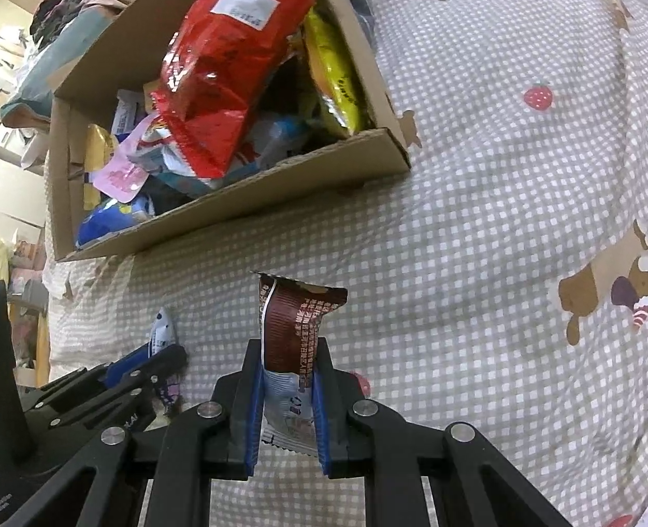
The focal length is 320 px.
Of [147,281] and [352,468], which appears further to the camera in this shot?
[147,281]

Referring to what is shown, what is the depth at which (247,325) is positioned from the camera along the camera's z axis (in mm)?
194

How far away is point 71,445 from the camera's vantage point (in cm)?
8.9

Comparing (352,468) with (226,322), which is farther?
(226,322)

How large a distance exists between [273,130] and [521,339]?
17.1cm

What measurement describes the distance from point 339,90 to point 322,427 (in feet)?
0.384

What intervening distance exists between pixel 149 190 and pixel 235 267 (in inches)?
3.33

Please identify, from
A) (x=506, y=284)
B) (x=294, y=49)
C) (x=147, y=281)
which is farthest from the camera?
(x=147, y=281)

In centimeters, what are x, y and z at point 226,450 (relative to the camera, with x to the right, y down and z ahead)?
(-2.2, 4.4, 6.3)

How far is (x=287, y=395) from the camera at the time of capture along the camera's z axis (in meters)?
0.101

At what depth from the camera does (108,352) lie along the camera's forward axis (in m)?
0.246

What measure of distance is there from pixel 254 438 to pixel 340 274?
0.117m

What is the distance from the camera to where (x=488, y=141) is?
159 millimetres

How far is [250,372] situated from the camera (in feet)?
0.296

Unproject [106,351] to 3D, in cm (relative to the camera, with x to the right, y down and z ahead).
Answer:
(-20.9, 8.6, 24.9)

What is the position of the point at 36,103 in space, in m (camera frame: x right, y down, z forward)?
(-0.488, -0.287, 0.327)

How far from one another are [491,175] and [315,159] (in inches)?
3.99

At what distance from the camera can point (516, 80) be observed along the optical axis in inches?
6.25

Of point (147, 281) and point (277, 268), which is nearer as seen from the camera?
point (277, 268)

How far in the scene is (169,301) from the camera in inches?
9.12

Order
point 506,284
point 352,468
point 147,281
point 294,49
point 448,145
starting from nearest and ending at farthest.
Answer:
point 352,468 → point 294,49 → point 506,284 → point 448,145 → point 147,281

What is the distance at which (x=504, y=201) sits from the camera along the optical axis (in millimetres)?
147

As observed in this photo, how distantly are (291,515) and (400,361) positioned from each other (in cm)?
11.4
